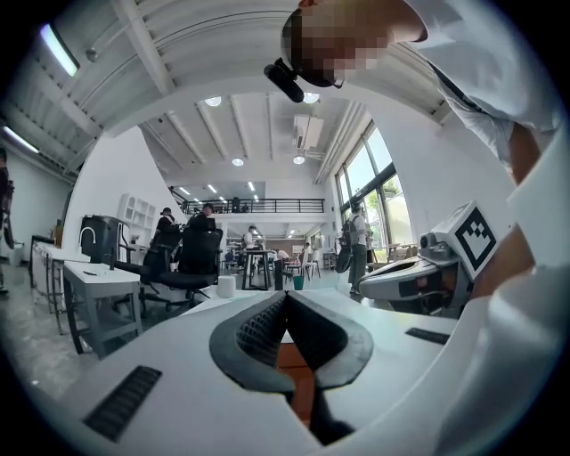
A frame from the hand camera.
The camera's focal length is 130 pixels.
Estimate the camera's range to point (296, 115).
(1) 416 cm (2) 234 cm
1
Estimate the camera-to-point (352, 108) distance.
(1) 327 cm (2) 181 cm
1
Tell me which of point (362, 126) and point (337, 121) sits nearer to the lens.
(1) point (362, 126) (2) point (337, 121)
1
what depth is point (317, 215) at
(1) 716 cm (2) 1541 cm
1
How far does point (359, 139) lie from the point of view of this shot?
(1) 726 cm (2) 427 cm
2
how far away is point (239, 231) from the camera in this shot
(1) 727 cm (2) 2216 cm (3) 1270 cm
1
